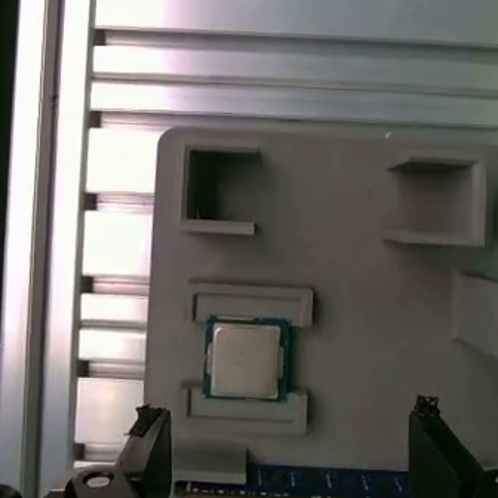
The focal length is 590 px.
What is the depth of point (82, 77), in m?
0.280
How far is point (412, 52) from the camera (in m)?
0.284
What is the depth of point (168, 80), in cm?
28.3
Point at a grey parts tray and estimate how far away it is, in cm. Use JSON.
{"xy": [337, 236], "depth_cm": 27.2}
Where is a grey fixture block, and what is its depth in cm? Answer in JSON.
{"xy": [212, 300], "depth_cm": 26.2}
